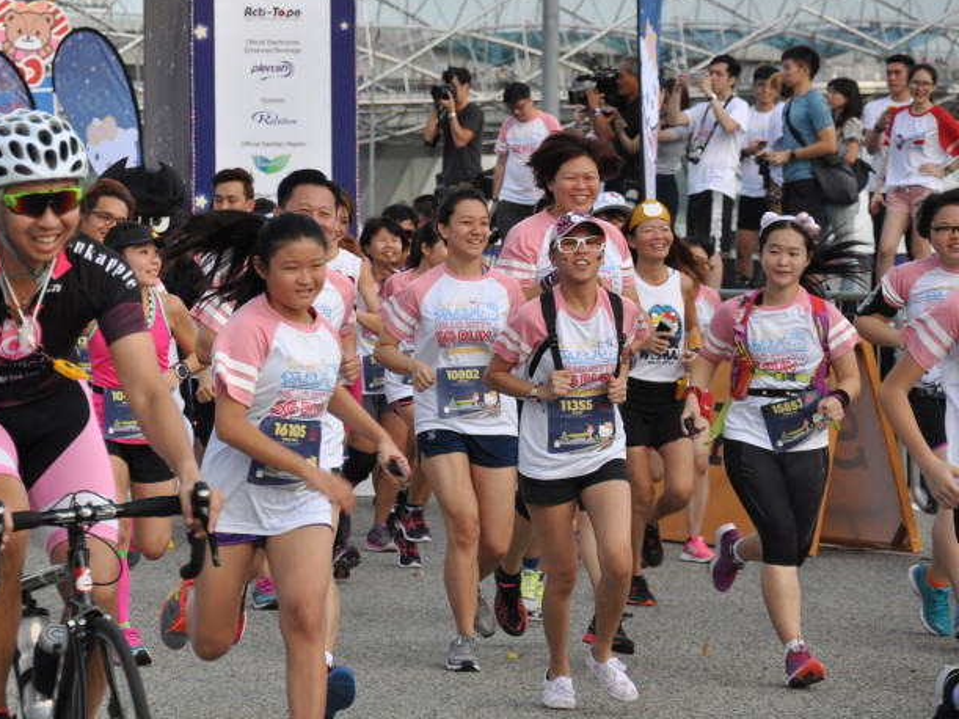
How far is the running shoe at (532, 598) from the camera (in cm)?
2030.0
